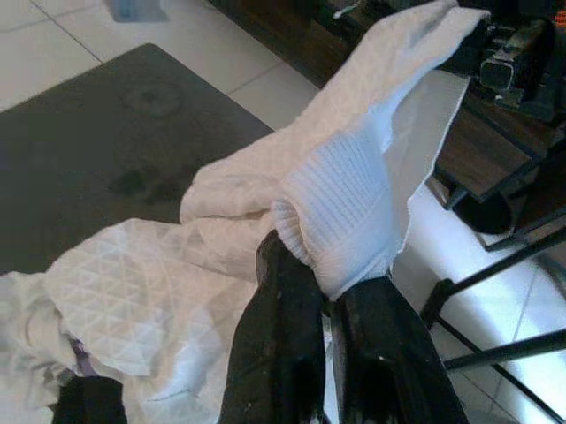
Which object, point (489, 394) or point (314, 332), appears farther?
point (489, 394)

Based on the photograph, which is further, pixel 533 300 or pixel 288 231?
pixel 533 300

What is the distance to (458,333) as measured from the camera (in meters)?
0.953

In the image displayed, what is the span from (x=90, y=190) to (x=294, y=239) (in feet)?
1.683

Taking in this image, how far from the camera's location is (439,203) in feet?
3.850

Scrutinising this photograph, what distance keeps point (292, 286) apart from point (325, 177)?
0.021 meters

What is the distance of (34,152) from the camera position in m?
0.511

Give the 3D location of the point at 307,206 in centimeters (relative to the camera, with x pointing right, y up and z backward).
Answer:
(0.4, 0.2, -6.7)

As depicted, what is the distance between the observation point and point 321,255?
0.069 meters

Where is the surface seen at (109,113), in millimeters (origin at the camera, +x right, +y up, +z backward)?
(-282, 166, -572)

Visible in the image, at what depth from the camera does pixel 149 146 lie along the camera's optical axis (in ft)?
1.838

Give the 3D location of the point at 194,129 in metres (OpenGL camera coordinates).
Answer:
(-0.151, 0.146, -0.600)

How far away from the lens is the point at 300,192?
66 millimetres

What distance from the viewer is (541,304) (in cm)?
111.4

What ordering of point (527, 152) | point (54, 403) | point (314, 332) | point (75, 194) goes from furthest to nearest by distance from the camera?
1. point (527, 152)
2. point (75, 194)
3. point (54, 403)
4. point (314, 332)

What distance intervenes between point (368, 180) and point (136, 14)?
4.518ft

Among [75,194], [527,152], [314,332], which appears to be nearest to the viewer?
[314,332]

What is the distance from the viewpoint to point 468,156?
981 millimetres

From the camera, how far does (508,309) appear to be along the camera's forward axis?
1060mm

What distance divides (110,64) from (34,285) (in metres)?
0.414

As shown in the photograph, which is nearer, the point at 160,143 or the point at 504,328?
the point at 160,143

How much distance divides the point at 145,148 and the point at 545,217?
1.077 m

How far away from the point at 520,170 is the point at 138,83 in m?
0.933
